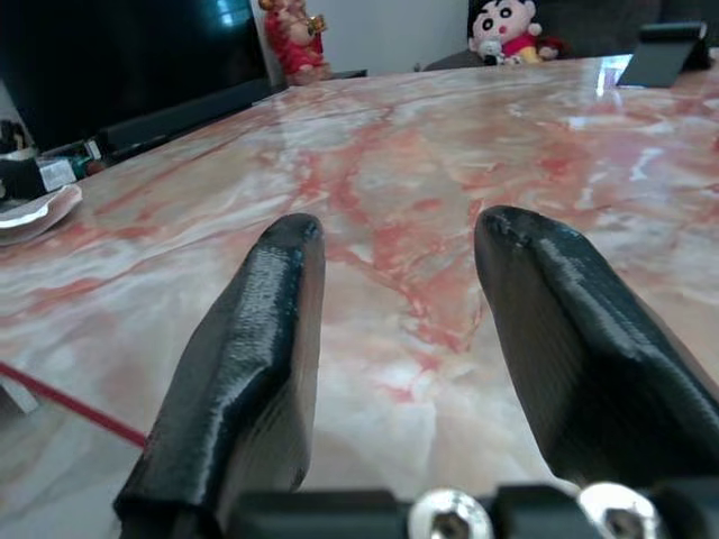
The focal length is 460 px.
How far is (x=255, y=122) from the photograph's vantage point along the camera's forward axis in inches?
29.96

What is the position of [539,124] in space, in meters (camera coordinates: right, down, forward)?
(0.202, -0.154, 0.503)

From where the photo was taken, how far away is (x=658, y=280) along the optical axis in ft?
0.792

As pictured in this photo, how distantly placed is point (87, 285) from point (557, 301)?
14.49 inches

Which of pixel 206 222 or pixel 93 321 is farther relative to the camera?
pixel 206 222

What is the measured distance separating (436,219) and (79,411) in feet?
0.829

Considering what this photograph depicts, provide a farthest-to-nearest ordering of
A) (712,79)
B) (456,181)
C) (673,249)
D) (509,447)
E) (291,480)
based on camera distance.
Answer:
1. (712,79)
2. (456,181)
3. (673,249)
4. (509,447)
5. (291,480)

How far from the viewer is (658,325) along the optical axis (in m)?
0.060

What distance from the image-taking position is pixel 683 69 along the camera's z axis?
0.606 metres

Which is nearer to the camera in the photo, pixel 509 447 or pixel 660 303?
pixel 509 447

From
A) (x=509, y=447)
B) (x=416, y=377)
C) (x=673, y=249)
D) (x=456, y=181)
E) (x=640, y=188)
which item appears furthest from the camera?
(x=456, y=181)

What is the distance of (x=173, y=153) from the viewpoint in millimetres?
684

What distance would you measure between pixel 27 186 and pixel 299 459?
4.492 feet

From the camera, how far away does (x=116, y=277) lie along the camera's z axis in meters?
0.350

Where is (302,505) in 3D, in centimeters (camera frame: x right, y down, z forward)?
(-0.6, 2.8, 5.2)

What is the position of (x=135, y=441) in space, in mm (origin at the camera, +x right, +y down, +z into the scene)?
(-102, 82, 210)

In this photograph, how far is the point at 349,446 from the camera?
185 mm

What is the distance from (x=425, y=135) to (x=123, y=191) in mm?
369

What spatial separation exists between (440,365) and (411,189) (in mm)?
218

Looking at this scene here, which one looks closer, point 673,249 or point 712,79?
point 673,249

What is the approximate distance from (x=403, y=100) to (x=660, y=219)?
494 millimetres

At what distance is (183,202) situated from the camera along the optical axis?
47.7cm

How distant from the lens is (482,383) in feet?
0.660
